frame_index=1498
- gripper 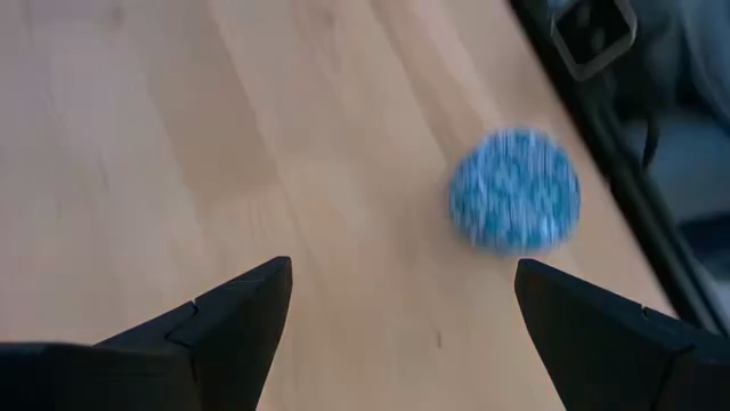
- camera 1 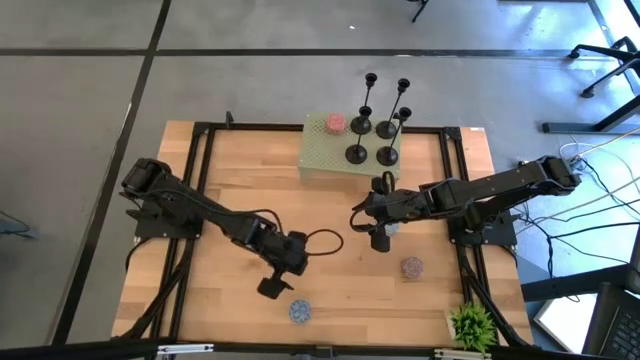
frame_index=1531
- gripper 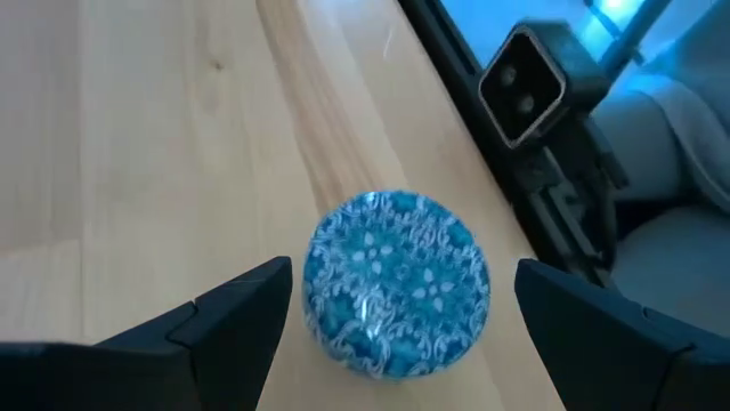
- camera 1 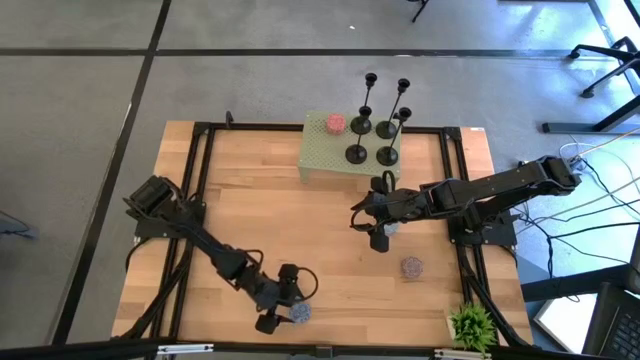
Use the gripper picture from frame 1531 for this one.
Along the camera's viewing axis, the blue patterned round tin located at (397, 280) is 11.1 centimeters out.
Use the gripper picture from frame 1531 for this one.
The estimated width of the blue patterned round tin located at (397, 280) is 5.8 centimeters.
